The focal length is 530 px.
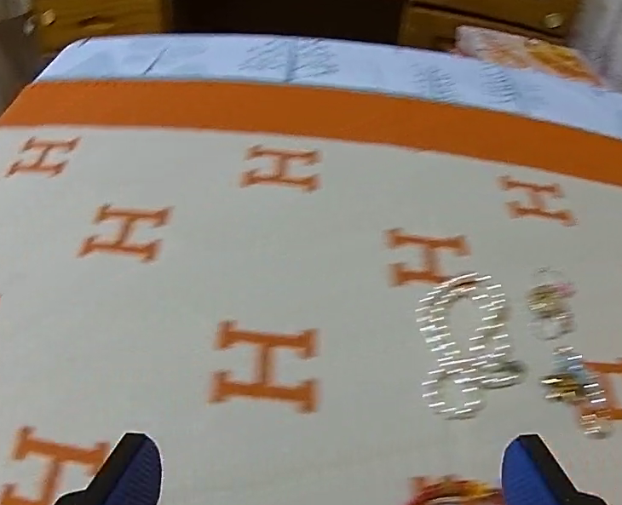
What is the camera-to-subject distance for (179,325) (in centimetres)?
24.7

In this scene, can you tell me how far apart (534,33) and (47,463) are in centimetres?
109.8

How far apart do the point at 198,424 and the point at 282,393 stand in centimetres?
4.0

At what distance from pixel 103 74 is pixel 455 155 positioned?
31.3 cm

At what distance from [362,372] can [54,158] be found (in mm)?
262

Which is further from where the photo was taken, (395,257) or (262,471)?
(395,257)

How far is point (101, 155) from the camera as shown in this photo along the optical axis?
13.47 inches

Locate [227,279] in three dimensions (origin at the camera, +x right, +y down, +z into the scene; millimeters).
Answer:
(-43, 14, 269)

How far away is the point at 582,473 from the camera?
0.200 metres

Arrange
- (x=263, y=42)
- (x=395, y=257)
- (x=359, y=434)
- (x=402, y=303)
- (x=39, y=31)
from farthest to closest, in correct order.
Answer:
(x=39, y=31)
(x=263, y=42)
(x=395, y=257)
(x=402, y=303)
(x=359, y=434)

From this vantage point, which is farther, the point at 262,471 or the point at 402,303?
the point at 402,303

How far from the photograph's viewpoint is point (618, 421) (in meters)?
0.220

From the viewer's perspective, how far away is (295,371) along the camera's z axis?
0.233 metres

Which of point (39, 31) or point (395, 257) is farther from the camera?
point (39, 31)

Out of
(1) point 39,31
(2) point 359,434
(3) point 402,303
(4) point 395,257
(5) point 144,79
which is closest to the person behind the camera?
(2) point 359,434

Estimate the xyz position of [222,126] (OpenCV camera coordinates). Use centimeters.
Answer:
(-6.4, -9.2, 37.1)

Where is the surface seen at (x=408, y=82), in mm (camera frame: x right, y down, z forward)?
(85, -153, 444)

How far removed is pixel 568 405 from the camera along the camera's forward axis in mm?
225

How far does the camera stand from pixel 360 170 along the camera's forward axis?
342mm

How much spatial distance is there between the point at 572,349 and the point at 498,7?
0.903 m

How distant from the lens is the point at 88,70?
43.9 centimetres

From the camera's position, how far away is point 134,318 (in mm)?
248

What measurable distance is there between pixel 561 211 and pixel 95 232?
301mm
